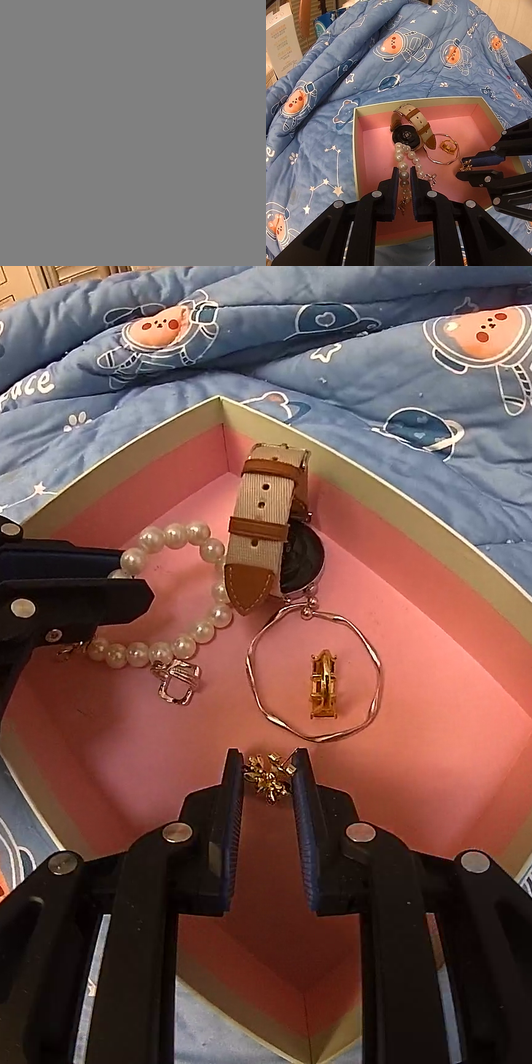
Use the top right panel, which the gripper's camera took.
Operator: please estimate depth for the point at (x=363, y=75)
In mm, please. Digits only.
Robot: 209
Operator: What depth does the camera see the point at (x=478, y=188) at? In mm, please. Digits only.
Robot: 134
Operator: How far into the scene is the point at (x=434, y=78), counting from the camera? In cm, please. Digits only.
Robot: 25.2
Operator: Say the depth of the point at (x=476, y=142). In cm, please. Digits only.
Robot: 17.7
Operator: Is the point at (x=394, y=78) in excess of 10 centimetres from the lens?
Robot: Yes.
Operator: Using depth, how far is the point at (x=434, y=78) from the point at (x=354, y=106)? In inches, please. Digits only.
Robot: 7.0
